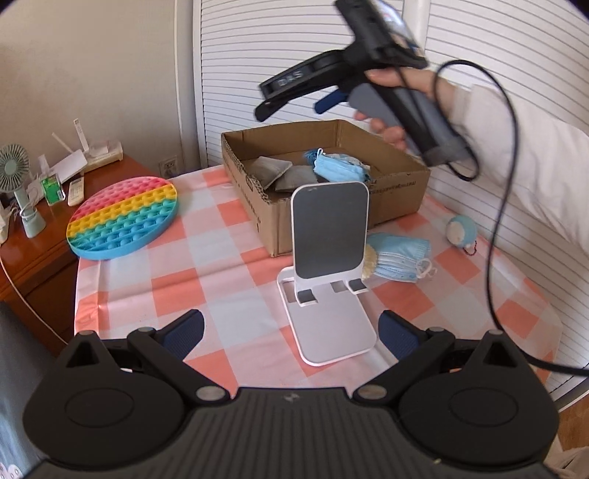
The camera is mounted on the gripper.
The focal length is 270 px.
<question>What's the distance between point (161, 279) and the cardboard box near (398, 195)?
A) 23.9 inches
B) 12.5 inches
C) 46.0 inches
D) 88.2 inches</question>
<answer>B)</answer>
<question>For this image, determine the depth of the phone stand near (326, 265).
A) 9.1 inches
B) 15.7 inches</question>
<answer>A)</answer>
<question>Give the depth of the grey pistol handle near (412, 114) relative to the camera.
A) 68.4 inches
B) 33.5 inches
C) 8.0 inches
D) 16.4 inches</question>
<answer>C)</answer>
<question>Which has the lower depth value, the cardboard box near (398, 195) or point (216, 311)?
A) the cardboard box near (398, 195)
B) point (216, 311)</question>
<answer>B)</answer>
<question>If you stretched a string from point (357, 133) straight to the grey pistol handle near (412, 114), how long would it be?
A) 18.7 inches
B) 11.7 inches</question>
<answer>B)</answer>
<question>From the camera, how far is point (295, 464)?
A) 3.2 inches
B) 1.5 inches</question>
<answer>B)</answer>
